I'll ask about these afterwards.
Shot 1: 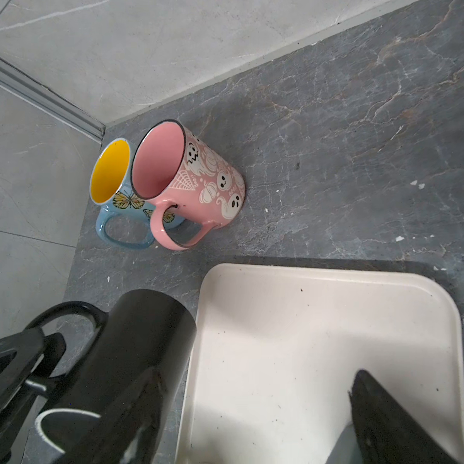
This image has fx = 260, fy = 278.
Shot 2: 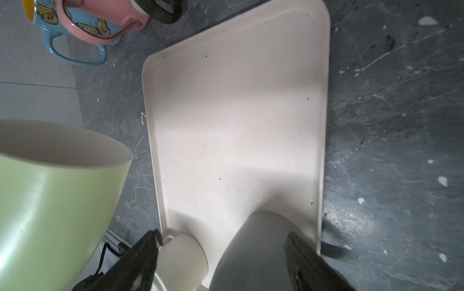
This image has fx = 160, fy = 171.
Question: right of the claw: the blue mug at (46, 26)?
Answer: No

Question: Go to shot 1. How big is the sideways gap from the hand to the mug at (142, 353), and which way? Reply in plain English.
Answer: 8.0 cm to the left to line up with the mug at (142, 353).

